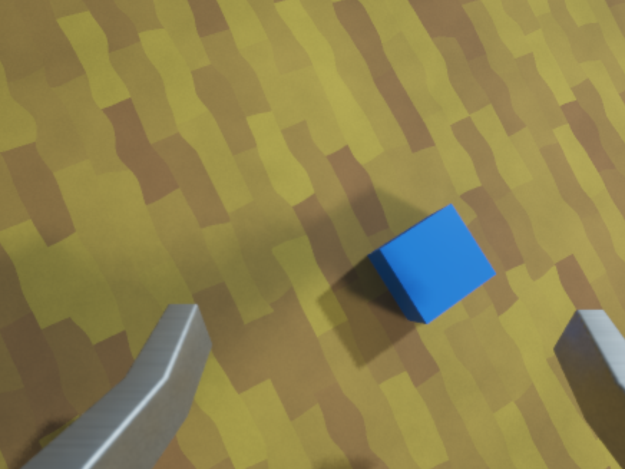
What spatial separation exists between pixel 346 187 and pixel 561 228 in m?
0.11

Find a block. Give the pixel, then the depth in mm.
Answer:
(432, 266), 141 mm

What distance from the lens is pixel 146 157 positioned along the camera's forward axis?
6.37 inches

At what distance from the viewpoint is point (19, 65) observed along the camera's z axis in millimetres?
164

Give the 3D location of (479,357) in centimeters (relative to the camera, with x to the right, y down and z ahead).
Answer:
(7.3, 5.4, 15.9)

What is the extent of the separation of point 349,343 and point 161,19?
157 mm

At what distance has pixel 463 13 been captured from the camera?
185mm

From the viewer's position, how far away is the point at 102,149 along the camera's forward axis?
161 mm

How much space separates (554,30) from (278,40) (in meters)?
0.14

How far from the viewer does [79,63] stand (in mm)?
166

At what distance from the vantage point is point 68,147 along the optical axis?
0.526 feet

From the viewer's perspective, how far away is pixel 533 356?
16.1 centimetres

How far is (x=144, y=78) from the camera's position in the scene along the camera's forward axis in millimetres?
167

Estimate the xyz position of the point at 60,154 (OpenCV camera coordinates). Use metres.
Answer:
(-0.094, -0.031, 0.160)

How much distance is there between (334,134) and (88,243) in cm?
10.5
